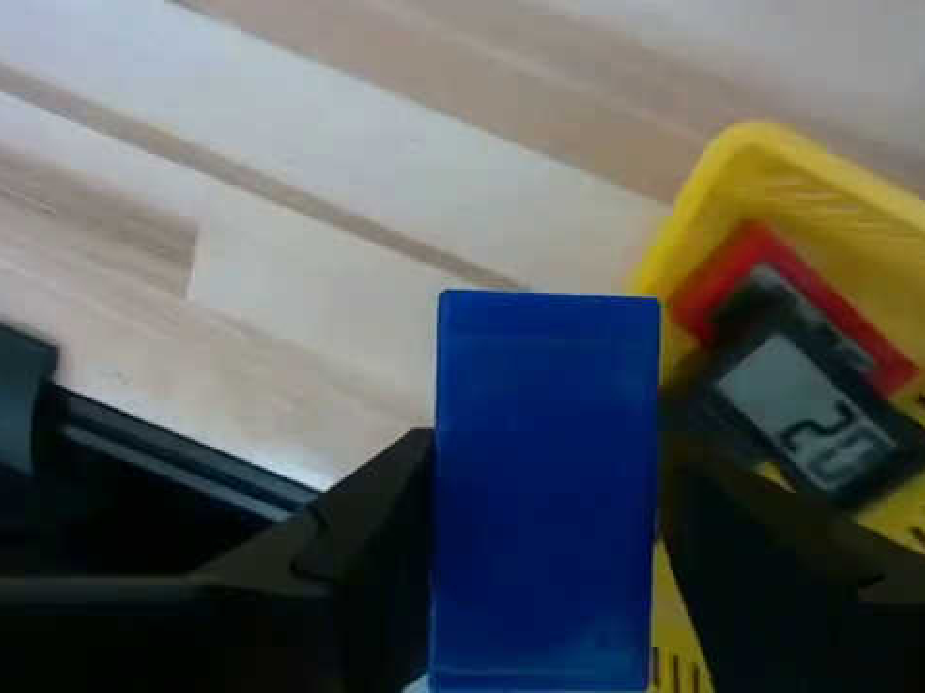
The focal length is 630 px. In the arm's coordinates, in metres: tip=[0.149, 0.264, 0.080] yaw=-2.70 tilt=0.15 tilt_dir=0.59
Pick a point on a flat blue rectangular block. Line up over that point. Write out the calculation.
Flat blue rectangular block: pixel (544, 480)
Going straight down, the gripper lands at: (550, 456)
Offset right in the picture ≈ -0.001 m
Offset up in the picture ≈ 0.006 m (measured in the arm's xy plane; from this camera angle, the point appears below the landing spot)
Picture right, in the arm's axes = (cos(yaw), sin(yaw)) = (cos(-2.70), sin(-2.70)) = (-0.904, -0.427)
Picture up, in the arm's axes = (-sin(yaw), cos(yaw)) = (0.427, -0.904)
Move = offset right * picture right + offset up * picture up = -0.001 * (-0.904, -0.427) + 0.006 * (0.427, -0.904) = (0.003, -0.005) m
Goal = tip + move = (0.149, 0.264) + (0.003, -0.005) = (0.152, 0.259) m
Distance to move = sqrt(0.003^2 + (-0.005)^2) = 0.006 m
Lined up before moving (within 0.02 m)? 0.006 < 0.02, so yes
